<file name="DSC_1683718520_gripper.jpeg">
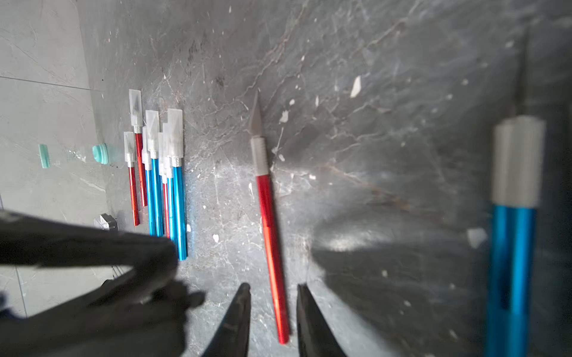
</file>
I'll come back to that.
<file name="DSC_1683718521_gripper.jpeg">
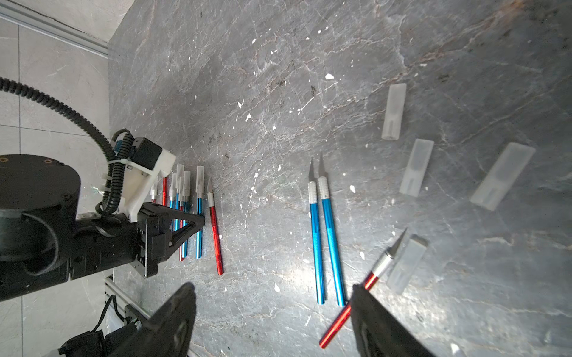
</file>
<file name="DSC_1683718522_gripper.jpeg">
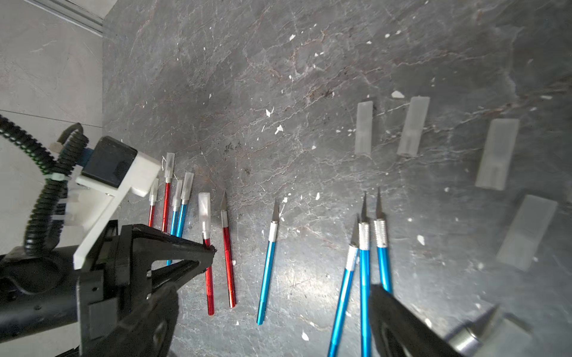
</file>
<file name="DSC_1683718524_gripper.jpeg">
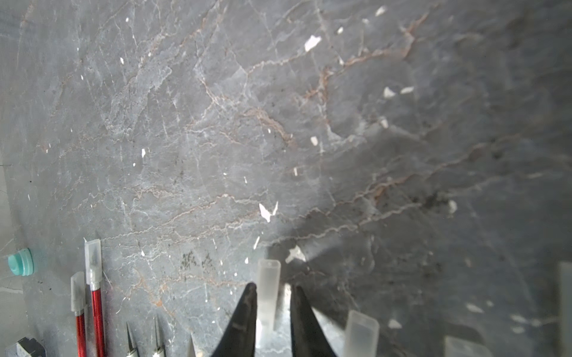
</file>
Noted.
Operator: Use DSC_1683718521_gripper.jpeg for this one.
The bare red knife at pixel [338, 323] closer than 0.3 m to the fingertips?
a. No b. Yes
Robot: b.
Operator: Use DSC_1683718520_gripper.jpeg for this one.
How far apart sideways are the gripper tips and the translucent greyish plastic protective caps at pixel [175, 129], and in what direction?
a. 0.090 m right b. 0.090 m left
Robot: b.
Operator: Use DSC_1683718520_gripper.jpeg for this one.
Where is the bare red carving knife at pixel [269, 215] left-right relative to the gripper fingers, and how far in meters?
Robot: 0.005 m left
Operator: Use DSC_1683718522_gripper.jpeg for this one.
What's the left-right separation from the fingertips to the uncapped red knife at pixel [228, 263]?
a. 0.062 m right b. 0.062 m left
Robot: b.
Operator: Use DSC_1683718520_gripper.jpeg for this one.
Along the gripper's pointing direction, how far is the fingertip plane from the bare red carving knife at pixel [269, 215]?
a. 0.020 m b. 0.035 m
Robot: b.
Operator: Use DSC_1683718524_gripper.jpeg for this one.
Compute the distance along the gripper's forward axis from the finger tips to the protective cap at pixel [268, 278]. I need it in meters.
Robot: 0.011 m
